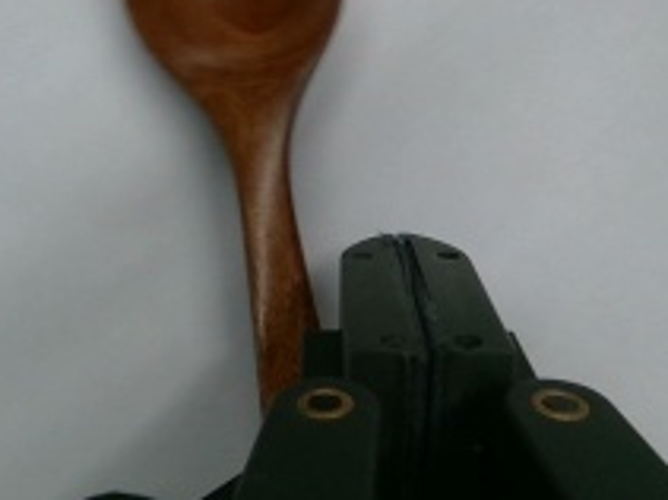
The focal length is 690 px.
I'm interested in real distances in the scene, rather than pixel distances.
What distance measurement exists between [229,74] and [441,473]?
2.60 inches

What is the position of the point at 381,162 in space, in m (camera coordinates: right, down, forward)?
(0.009, -0.016, 0.129)

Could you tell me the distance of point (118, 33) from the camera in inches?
5.40

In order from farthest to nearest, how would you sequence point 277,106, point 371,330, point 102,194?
point 102,194
point 277,106
point 371,330

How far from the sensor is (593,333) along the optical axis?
4.65 inches

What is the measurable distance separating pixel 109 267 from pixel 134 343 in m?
0.015

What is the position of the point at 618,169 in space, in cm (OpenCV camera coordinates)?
(5.4, -1.5, 13.0)

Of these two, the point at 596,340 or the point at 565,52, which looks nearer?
the point at 596,340

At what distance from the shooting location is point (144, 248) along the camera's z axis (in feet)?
0.398

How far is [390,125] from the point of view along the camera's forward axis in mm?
132

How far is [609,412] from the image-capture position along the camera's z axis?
0.070 meters

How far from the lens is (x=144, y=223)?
12.3cm

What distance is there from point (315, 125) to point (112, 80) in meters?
0.040

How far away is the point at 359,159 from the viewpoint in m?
0.129

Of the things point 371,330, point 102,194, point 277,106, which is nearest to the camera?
point 371,330

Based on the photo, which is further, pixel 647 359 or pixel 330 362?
pixel 647 359

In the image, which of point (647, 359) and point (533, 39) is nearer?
point (647, 359)

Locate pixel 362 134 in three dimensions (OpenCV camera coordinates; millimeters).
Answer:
(5, -22, 131)

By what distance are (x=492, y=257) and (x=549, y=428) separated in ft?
0.189

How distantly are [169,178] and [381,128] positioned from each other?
41mm

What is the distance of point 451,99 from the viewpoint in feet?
0.440

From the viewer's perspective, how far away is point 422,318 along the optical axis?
0.277 ft

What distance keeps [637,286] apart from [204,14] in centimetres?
8.8
